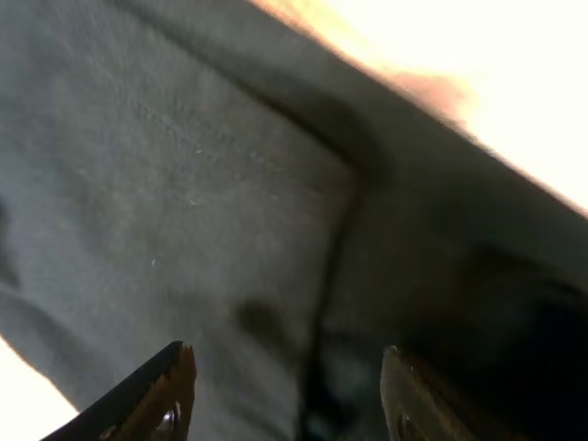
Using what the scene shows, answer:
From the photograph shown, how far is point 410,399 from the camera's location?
7.7cm

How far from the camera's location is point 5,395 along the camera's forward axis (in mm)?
184

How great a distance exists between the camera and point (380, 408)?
0.102 metres

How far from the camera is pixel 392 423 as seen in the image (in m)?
0.089

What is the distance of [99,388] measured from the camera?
0.150 m

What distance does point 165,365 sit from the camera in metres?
0.079

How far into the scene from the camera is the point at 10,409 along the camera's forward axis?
0.606 ft

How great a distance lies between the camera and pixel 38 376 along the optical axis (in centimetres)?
17.5
